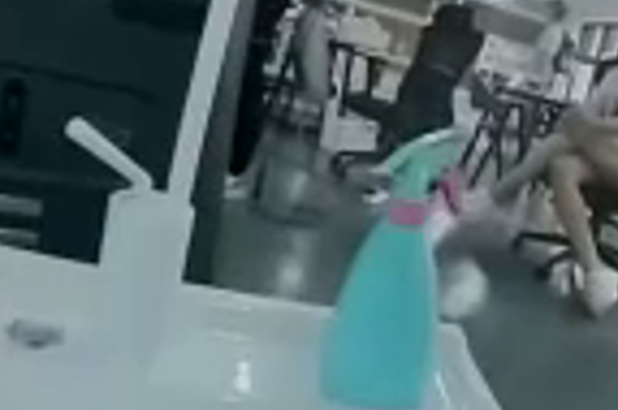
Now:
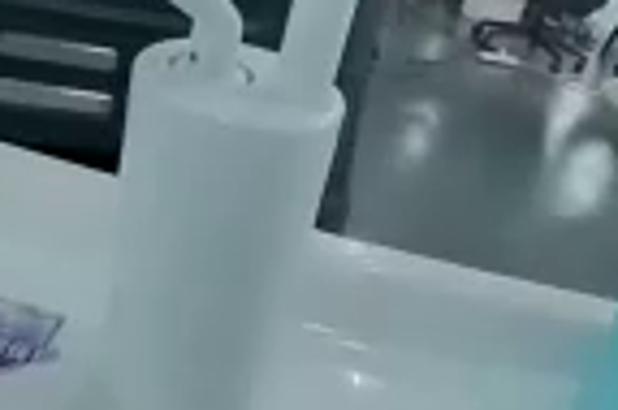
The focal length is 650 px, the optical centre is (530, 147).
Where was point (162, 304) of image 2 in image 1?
[124, 300]
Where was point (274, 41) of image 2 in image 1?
[164, 190]
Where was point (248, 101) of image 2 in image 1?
[158, 212]
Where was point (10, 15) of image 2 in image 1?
out of view
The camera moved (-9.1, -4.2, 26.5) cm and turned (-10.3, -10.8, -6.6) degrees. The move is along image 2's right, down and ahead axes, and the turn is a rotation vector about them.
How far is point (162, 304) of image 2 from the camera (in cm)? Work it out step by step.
In image 1: (124, 300)
Lens distortion: too large to triangulate
Estimated depth ≈ 15.8 cm
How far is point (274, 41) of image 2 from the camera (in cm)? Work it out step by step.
In image 1: (164, 190)
Lens distortion: too large to triangulate
Estimated depth ≈ 53.5 cm
